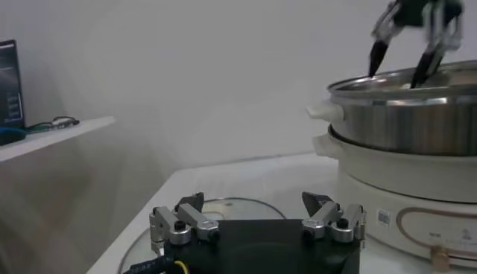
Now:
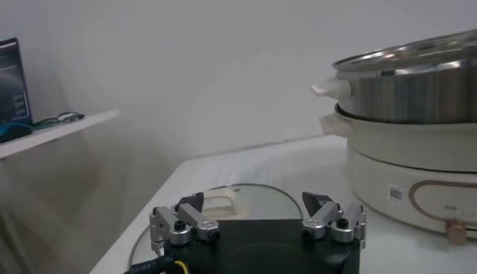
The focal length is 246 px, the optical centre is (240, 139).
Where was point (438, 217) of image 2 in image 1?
[424, 244]
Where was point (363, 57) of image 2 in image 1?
[357, 80]
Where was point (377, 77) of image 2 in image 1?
[369, 106]
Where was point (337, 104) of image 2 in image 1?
[331, 125]
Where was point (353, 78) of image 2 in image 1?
[346, 104]
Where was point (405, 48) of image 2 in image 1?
[397, 74]
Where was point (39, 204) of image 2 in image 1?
[26, 207]
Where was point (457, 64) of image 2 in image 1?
[444, 100]
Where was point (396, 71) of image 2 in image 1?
[387, 102]
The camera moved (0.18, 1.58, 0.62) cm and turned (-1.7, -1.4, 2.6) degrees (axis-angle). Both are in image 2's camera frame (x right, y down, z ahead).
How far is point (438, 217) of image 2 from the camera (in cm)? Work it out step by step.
Match in image 1: (424, 244)
Lens distortion: small
Corrected for the turn = (424, 244) rotated by (1.7, 1.4, -2.6) degrees = (436, 229)
Shift in y = 229 - 217 = 12 px
Pixels from centre = 229 - 139 = 90 px
Depth = (focal length * move down - pixels from centre * move ahead) / shift = (246 * 1.58 - 90 * 0.62) / 12 = (388.68 - 55.8) / 12 = 332.88 / 12 = 27.7 cm
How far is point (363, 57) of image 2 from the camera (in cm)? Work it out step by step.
Match in image 1: (357, 80)
Lens distortion: small
Corrected for the turn = (357, 80) rotated by (1.7, 1.4, -2.6) degrees = (362, 66)
Shift in y = 66 - 57 = 9 px, too small to triangulate
Estimated depth ~ 43.3 cm
